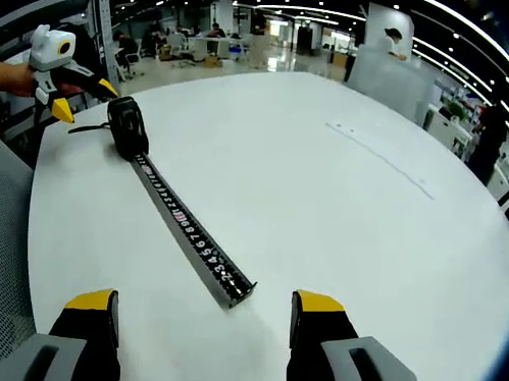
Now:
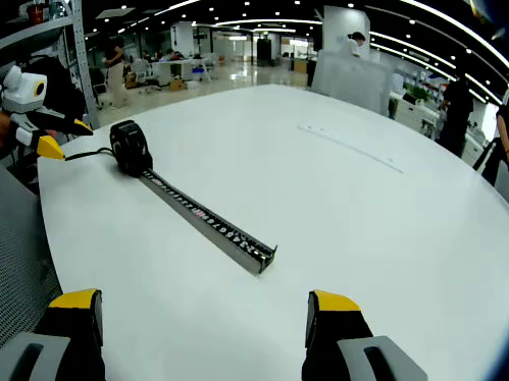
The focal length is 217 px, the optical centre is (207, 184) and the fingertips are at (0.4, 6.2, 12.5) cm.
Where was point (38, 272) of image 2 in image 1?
[16, 251]
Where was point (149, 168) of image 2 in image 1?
[143, 152]
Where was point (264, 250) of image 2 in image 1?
[242, 282]
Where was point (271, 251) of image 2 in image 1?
[250, 285]
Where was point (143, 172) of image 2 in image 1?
[136, 156]
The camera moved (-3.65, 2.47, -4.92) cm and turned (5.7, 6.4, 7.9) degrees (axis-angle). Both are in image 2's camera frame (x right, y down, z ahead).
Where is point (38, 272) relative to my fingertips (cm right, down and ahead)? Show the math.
Same point in image 1: (16, 251)
Lens distortion: too large to triangulate
Estimated depth ≈ 21.7 cm
Right of the camera ≈ -23.8 cm
Down from the camera ≈ 12.4 cm
Offset = (right, down, depth) − fingertips = (-23.8, 12.4, 21.7) − (0.4, 6.2, 12.5) = (-24.2, 6.2, 9.2) cm
Would the fingertips close on that exact spot? no
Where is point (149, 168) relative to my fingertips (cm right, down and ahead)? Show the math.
Same point in image 1: (143, 152)
Lens distortion: small
Corrected for the turn = (143, 152) rotated by (-5.7, -6.4, -7.9) degrees = (114, 184)
Disparity in x = 114 − 149 = -35 px
Pixels from centre = 114 − 207 = -93 px
Depth = (focal length × move right − pixels from centre × move ahead) ÷ disparity = (217 × (-3.65) − (-93) × (-4.92)) ÷ (-35) = (-792.05 − 457.56) ÷ (-35) = -1249.61 ÷ (-35) = 35.7 cm
Right of the camera ≈ -9.8 cm
Down from the camera ≈ -2.7 cm
Offset = (right, down, depth) − fingertips = (-9.8, -2.7, 35.7) − (0.4, 6.2, 12.5) = (-10.2, -8.9, 23.2) cm
Would the fingertips close on that exact spot? no
